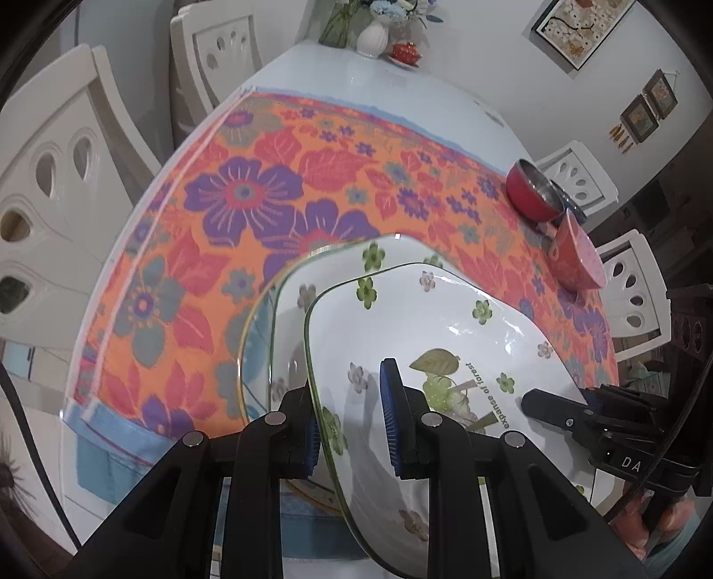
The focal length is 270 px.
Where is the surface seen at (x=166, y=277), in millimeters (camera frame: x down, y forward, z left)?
(-15, 172, 142)

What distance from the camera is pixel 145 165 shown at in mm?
273

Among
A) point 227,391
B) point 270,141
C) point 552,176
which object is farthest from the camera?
point 552,176

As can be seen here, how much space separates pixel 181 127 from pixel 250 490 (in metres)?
1.388

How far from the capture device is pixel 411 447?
0.068 meters

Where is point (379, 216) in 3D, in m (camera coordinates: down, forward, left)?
(-0.082, 0.269, -0.026)

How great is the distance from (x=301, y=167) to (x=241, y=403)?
0.769 ft

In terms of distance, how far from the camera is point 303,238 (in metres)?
0.228

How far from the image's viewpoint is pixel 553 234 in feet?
1.381

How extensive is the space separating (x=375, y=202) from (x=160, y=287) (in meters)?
0.220

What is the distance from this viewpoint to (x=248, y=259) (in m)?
0.203

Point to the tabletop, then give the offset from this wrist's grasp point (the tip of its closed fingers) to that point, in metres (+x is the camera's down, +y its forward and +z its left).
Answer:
[338,80], offset (-0.482, 0.303, 0.031)

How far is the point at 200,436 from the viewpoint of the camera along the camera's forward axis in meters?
0.066

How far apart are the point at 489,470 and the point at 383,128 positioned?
433 millimetres

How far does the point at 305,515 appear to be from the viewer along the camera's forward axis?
0.138m

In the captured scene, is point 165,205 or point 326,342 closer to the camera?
point 326,342

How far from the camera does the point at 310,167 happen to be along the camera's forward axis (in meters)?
0.271

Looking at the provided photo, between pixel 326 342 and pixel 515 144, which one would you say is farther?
pixel 515 144
